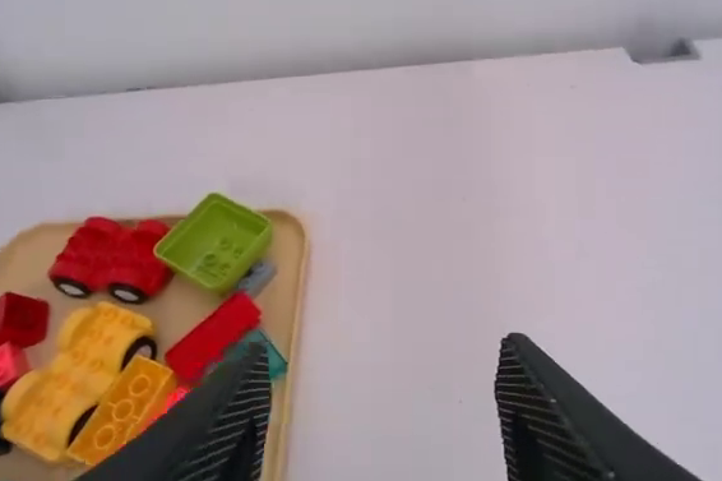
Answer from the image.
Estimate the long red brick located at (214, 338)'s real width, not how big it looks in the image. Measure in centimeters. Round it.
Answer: approx. 2 cm
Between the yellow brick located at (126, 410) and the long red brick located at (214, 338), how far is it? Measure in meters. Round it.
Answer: approx. 0.07 m
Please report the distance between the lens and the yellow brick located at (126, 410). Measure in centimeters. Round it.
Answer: approx. 31 cm
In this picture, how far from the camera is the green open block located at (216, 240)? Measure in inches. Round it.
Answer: approx. 15 in
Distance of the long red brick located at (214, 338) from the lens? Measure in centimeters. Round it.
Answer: approx. 32 cm
